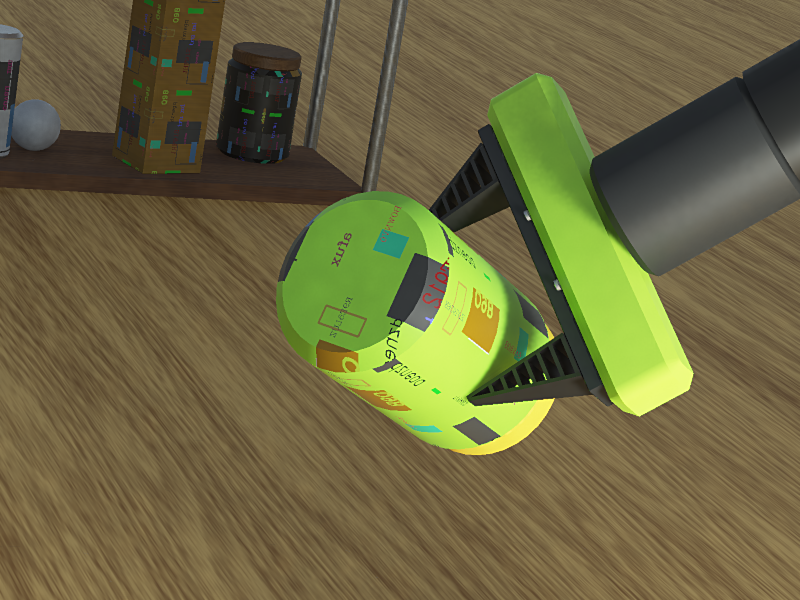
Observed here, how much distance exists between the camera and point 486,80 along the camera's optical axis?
131.97 inches

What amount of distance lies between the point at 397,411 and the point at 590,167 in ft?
0.398

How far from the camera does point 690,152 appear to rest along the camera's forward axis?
87.4cm

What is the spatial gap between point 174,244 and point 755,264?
0.691m

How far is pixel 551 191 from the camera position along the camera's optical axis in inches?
35.89

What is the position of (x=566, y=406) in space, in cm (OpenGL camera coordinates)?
(14.4, -9.2, -201.8)

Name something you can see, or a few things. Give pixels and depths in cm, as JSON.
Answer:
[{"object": "jar", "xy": [409, 320], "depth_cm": 86.1}]

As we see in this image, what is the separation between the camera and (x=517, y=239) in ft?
8.299

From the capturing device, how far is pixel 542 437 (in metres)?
1.932

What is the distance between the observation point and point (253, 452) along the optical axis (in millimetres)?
1789

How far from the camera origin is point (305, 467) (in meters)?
1.777

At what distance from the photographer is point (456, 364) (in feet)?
2.916

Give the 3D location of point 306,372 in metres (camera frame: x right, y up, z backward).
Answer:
(-0.080, -0.062, -1.989)

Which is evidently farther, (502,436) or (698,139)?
(502,436)

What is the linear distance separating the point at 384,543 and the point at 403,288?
815 mm

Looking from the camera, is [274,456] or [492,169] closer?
[492,169]

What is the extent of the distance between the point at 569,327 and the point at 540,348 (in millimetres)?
14

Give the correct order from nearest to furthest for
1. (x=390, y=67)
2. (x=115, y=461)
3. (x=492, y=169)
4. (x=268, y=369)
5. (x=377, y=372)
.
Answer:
(x=377, y=372) < (x=492, y=169) < (x=115, y=461) < (x=268, y=369) < (x=390, y=67)
